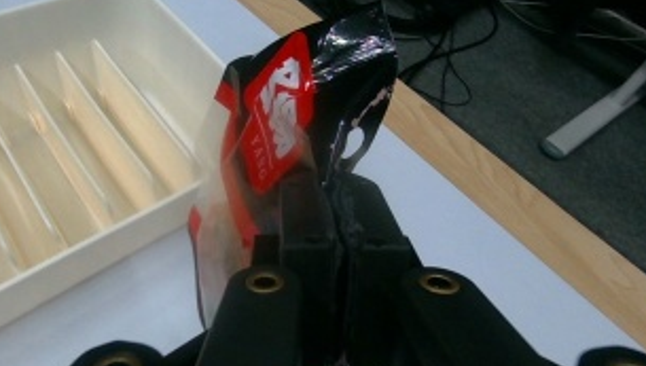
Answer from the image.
1. Can you tell me whether the surface at (591, 293) or the surface at (238, 37) is closer to the camera? Tell me briefly.
The surface at (591, 293).
2. quick q: the surface at (60, 106) under 67 cm from the cam? Write 1 for yes and 0 for no.
1
3. Camera distance of the surface at (541, 210)? Tell me briefly.
Close to 39.2 cm.
4. What is the Euclidean distance between the surface at (308, 189) and the surface at (238, 37)? Tell me briefly.
It comes to 36.1 cm.
5. Give me the depth of the surface at (308, 189). Tell me briefly.
9.7 cm, roughly.
6. Tell me if the surface at (291, 123) is nearer to the camera than 23 cm. Write 1 for yes and 0 for no.
1
7. the depth at the surface at (323, 39)? Tell me briefly.
I'd estimate 10.7 cm.
